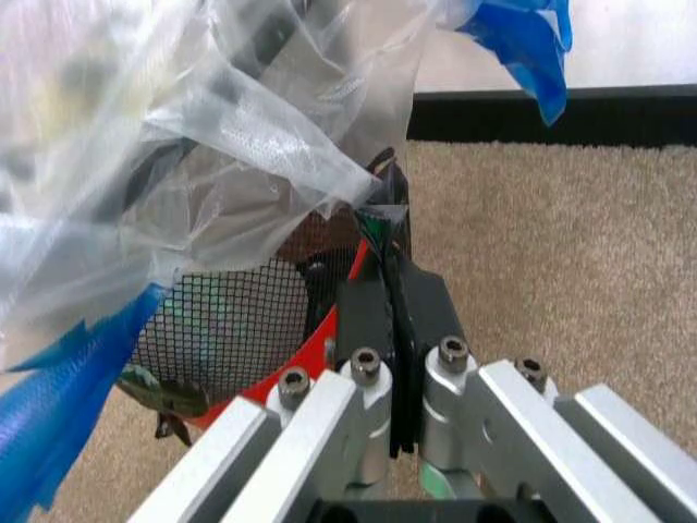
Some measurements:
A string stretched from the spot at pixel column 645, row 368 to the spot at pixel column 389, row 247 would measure 268 millimeters.
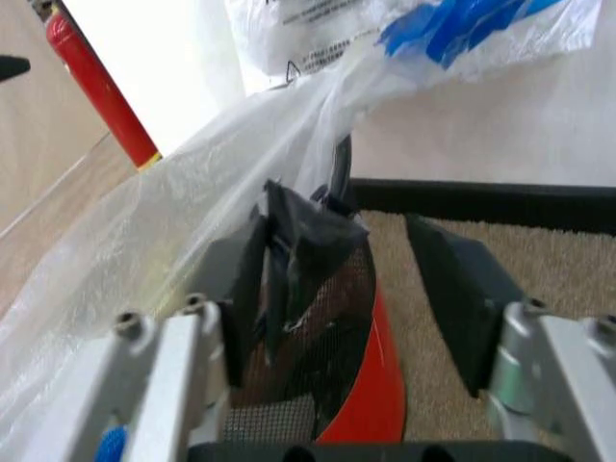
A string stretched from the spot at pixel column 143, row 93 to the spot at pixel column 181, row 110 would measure 133 millimeters.
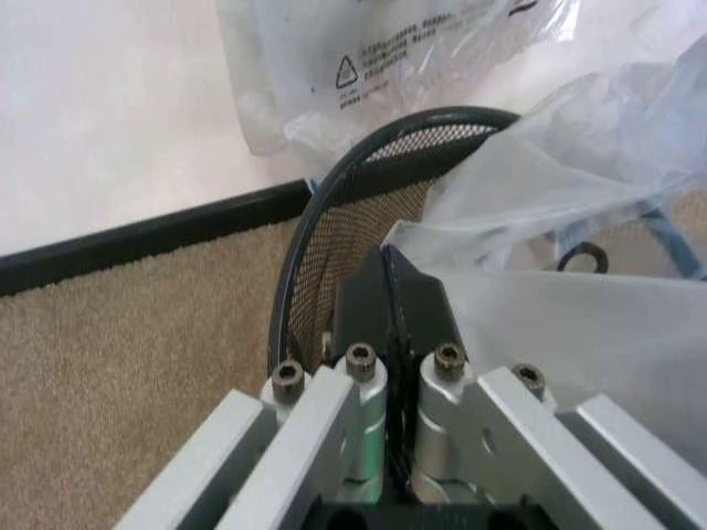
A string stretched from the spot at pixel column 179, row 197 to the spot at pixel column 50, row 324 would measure 196 millimeters.
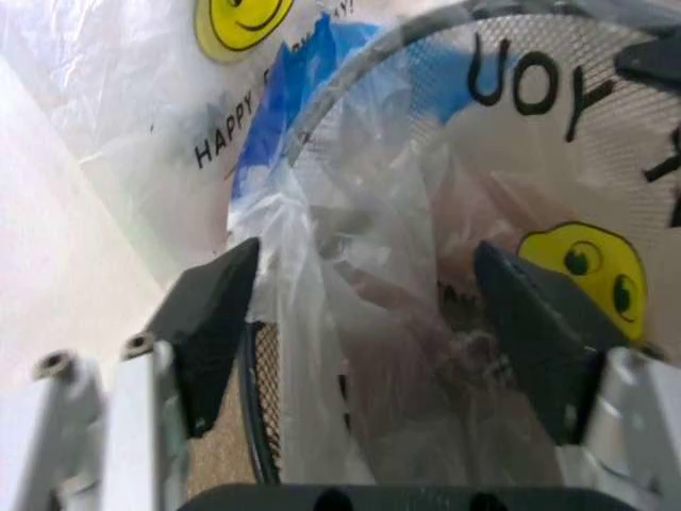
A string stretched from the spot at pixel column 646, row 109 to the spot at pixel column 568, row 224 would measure 62 millimeters.
